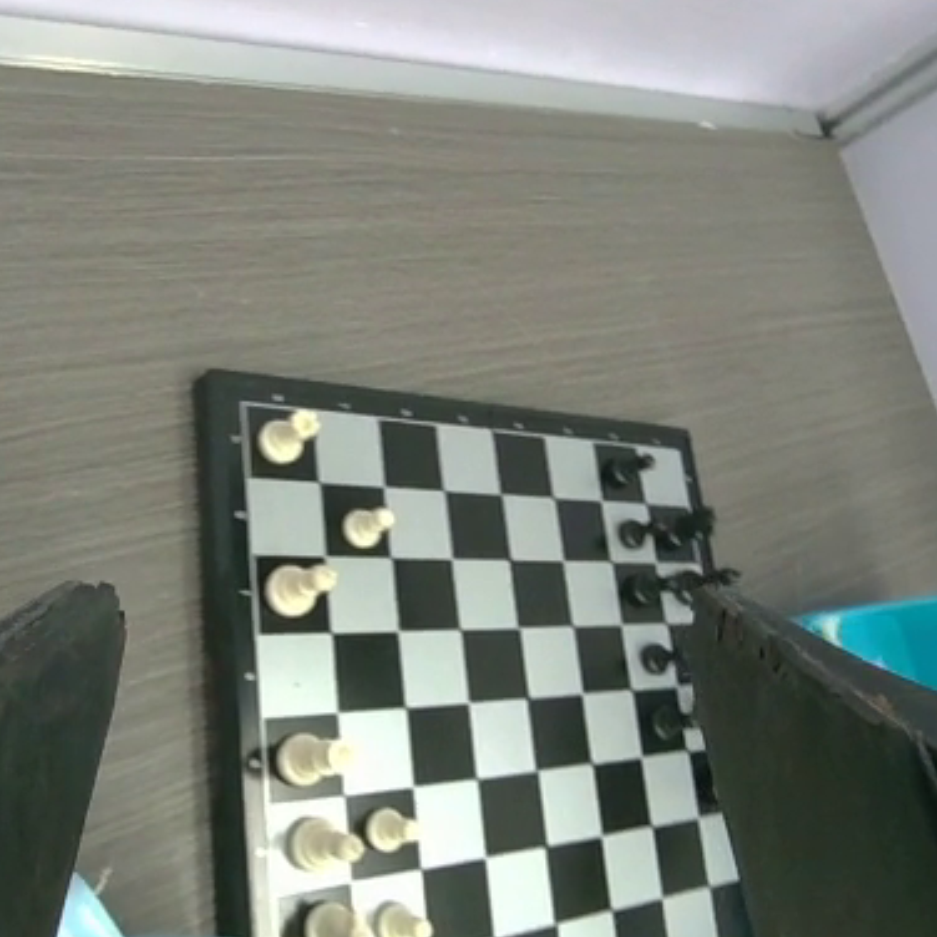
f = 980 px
Along the approach vector, what's the offset from the TCP to the off-white chessman @ (282, 437)?
[A] 33.5 centimetres [B] 18.5 centimetres
B
Right or left: which way to slide the gripper toward the board @ (469, 654)?
[A] left [B] right
B
Is the small pawn @ (305, 761) beyond where the jaws end up after a 20 centimetres advance along their pointing direction?
[A] Yes [B] No
B
how far ahead of the gripper tips is the board @ (469, 654) along its axis
[A] 28.0 centimetres [B] 13.5 centimetres [C] 57.9 centimetres
B
So how far away from us is the white pawn @ (292, 586) in this picture?
[A] 19.3 centimetres [B] 5.1 centimetres [C] 9.9 centimetres [D] 37.6 centimetres
D
how much do we shift the wrist sideways to center the fingers on the small pawn @ (305, 761)
[A] 4.1 centimetres left [B] 4.1 centimetres right
A
